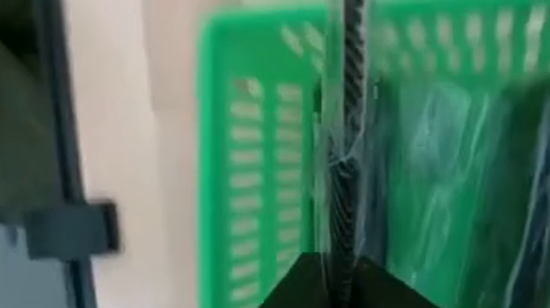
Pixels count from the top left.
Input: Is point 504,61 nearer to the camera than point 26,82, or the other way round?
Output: point 504,61
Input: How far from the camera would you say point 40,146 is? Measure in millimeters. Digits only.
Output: 428
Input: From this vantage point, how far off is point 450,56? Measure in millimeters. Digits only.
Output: 151
